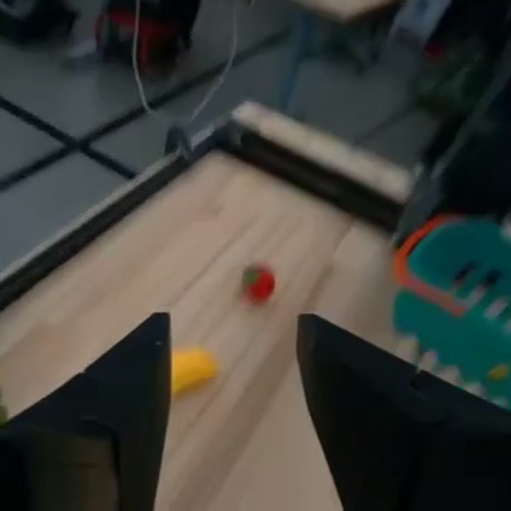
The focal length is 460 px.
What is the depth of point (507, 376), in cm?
48.5
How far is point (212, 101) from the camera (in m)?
2.71
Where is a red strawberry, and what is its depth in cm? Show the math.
Pixel: (259, 283)
Opposite edges: (259, 264), (259, 303)
Span in the image = 303 - 264 = 39 px
Physical span ≈ 4.6 cm
Depth = focal length × physical span / span in the image = 460 × 4.6 / 39 = 54.3 cm
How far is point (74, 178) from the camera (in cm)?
200.2
